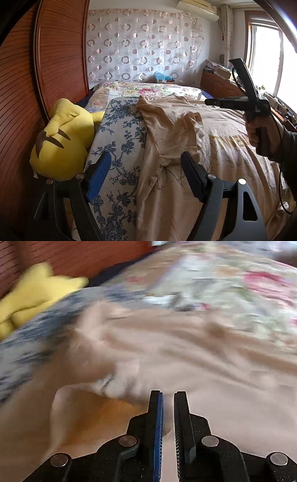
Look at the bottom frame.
**Question:** Estimate the distance from the camera to the floral bed cover at (259,298).
A. 745 millimeters B. 525 millimeters C. 370 millimeters
**Answer:** A. 745 millimeters

**Question:** Let me check the distance from the beige T-shirt at (241,395) to the yellow plush toy at (24,309).
A. 245 millimeters B. 1041 millimeters C. 505 millimeters
**Answer:** C. 505 millimeters

**Question:** Need depth of the spot at pixel (149,364) from the camera.
A. 213 millimeters B. 139 millimeters C. 325 millimeters D. 91 millimeters
**Answer:** A. 213 millimeters

**Question:** I'd like the distance from the camera to the spot at pixel (104,263).
A. 934 millimeters B. 526 millimeters C. 1660 millimeters D. 2948 millimeters
**Answer:** A. 934 millimeters

**Question:** How much farther into the scene does the yellow plush toy at (24,309) lie than the spot at pixel (162,341)?
A. 244 millimeters B. 425 millimeters
**Answer:** A. 244 millimeters

**Question:** How far apart, point to point, are the spot at pixel (162,341) and the floral bed cover at (259,298)?
A. 1061 millimeters B. 681 millimeters
**Answer:** B. 681 millimeters

